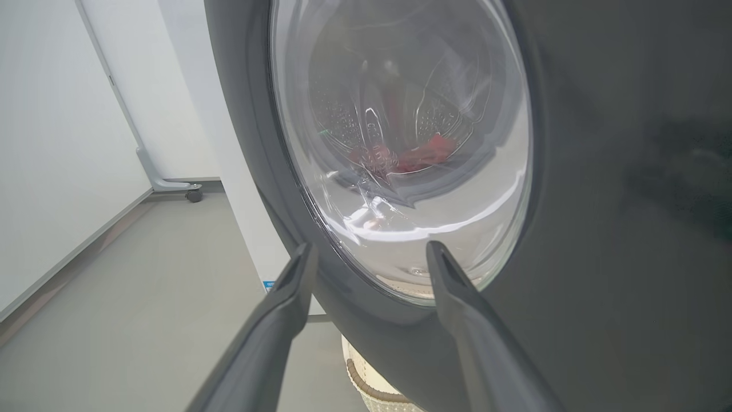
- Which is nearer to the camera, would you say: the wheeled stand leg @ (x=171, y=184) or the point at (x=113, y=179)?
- the point at (x=113, y=179)
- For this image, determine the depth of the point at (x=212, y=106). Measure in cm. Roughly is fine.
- 36 cm
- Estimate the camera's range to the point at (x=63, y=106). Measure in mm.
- 719 mm
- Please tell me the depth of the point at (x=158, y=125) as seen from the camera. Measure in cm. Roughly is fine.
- 94 cm
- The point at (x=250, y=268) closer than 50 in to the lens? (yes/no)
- yes
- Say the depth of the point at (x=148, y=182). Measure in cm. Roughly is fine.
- 103 cm
